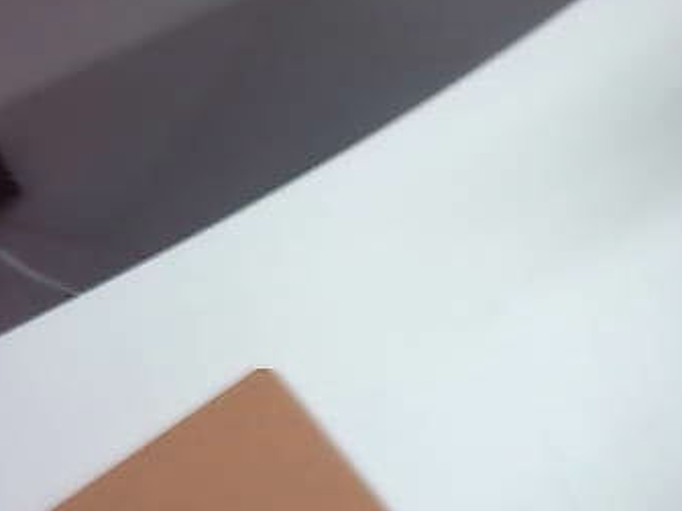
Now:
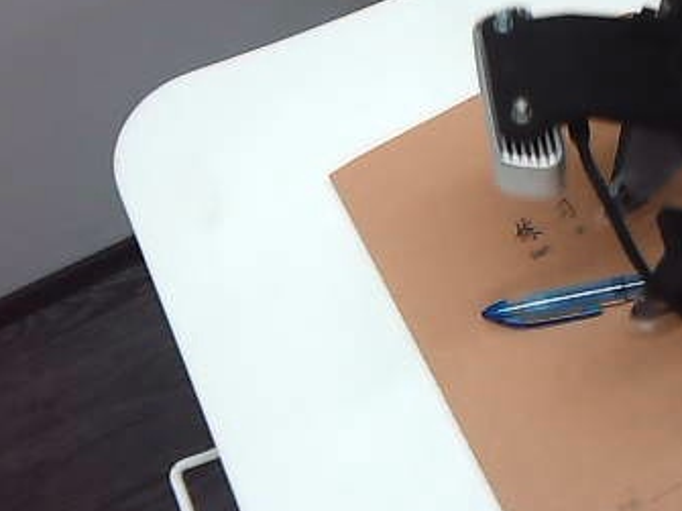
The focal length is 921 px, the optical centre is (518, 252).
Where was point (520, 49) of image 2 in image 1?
moved
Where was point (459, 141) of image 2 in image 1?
out of view
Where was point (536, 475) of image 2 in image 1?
out of view
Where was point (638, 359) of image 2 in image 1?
out of view
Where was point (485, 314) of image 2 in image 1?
out of view
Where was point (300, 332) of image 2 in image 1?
out of view
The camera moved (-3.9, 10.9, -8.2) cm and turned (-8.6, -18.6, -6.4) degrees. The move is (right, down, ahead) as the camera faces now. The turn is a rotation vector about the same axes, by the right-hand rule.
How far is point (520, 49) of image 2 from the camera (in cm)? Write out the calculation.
Match in image 1: it moved, so can't triangulate
Depth ≈ 29.9 cm
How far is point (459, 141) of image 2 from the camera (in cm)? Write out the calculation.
Match in image 1: out of view, so can't triangulate
Depth ≈ 46.0 cm
